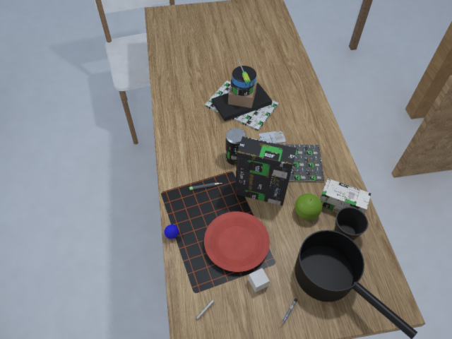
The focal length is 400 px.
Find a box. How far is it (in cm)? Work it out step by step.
Pixel: (263, 170)
Endpoints: (237, 164), (290, 177)
Span in the image = √((290 - 237)² + (177 - 164)²) = 55 px
Physical span ≈ 15.3 cm
Distance from the camera = focal length × physical span / span in the image = 400 × 15.3 / 55 = 111.3 cm
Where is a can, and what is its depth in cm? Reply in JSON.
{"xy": [239, 78], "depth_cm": 136.2}
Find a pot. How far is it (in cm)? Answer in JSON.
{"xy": [337, 272], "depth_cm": 111.6}
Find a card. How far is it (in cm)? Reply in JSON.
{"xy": [272, 137], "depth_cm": 140.7}
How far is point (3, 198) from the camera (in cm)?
216.5
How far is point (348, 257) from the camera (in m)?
1.125
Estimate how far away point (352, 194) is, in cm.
118.7
